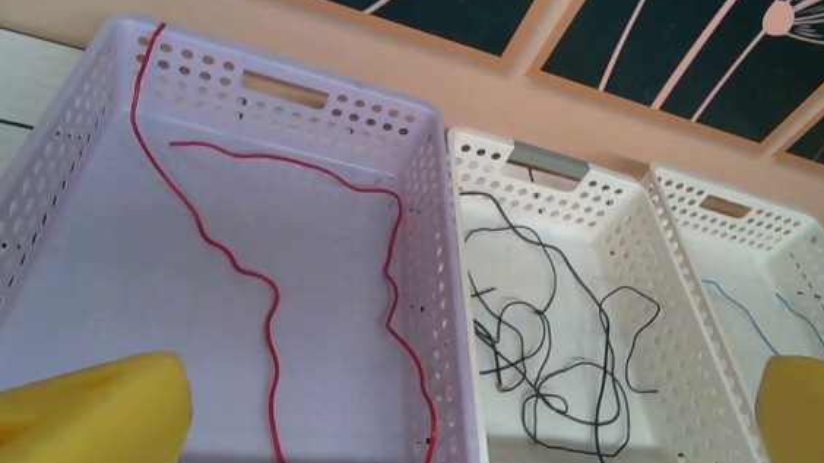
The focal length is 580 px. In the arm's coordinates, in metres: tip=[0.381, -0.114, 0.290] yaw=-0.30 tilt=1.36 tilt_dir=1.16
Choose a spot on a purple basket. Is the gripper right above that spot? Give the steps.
Purple basket: at (88, 110)
Going straight down, the gripper lands: below the picture
Offset right in the picture ~ -0.173 m
Offset up in the picture ~ 0.267 m
Picture right, in the arm's axes = (cos(yaw), sin(yaw)) = (cos(-0.30), sin(-0.30)) = (0.955, -0.296)
Picture up, in the arm's axes = (-sin(yaw), cos(yaw)) = (0.296, 0.955)
Move = offset right * picture right + offset up * picture up = -0.173 * (0.955, -0.296) + 0.267 * (0.296, 0.955) = (-0.086, 0.306) m
Goal = tip + move = (0.381, -0.114) + (-0.086, 0.306) = (0.295, 0.192) m
Length of the move = sqrt((-0.086)**2 + 0.306**2) = 0.318 m
Lined up (within 0.02 m)? 0.318 >= 0.02, so no
